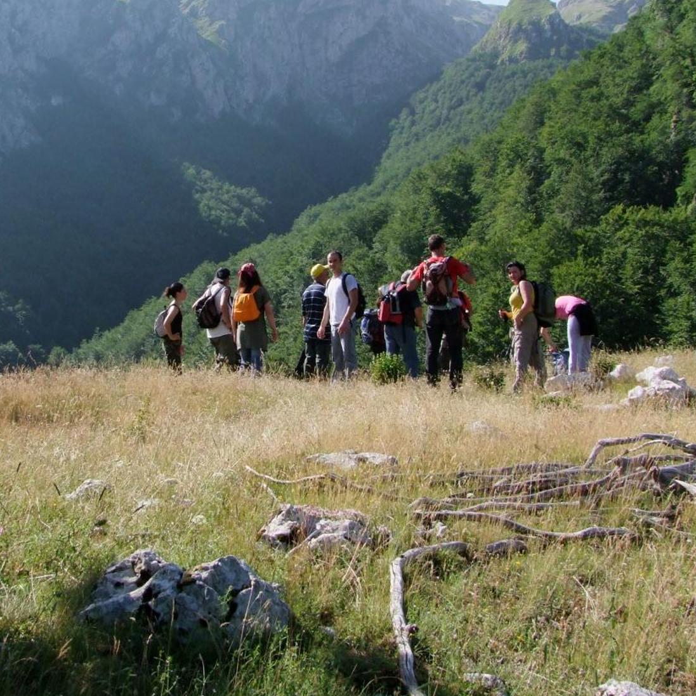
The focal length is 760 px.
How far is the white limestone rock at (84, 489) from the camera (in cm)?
464.5
